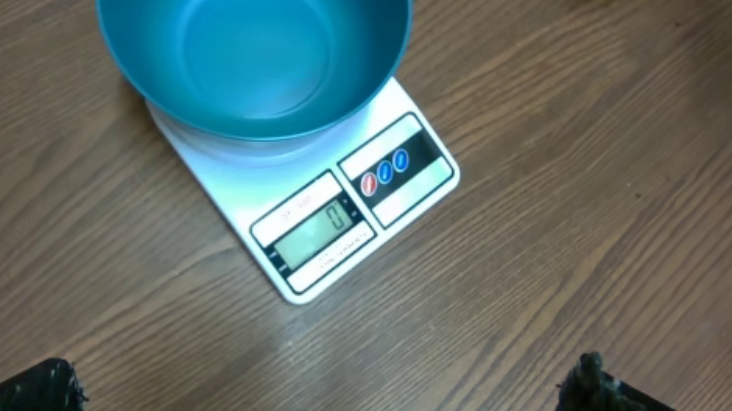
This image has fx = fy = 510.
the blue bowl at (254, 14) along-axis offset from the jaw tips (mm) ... 280
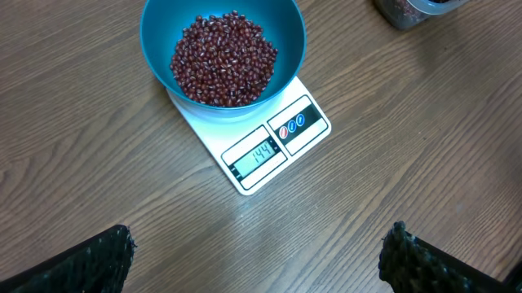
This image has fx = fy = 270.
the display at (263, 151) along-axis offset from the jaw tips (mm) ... 226
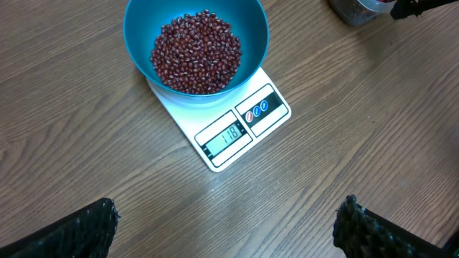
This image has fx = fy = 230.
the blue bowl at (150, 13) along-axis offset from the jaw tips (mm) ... 260
